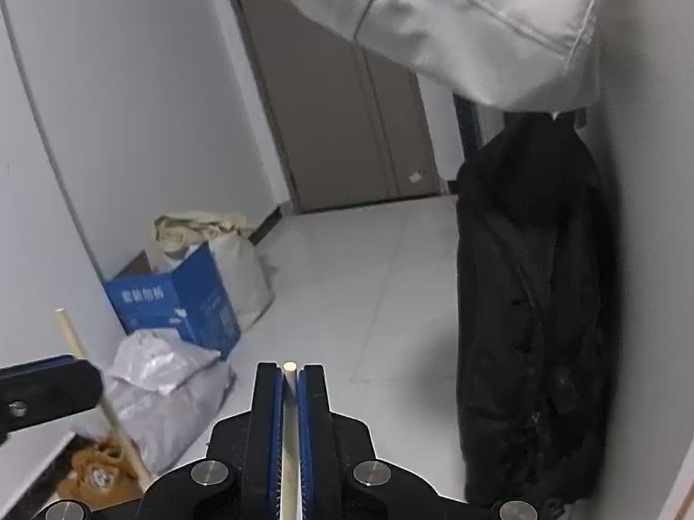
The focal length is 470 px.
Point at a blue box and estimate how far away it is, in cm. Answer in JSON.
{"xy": [186, 299], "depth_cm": 137.1}
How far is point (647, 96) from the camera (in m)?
0.202
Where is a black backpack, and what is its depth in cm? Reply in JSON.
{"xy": [534, 261], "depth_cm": 31.6}
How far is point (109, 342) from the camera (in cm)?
141.1
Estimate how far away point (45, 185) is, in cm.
124.2
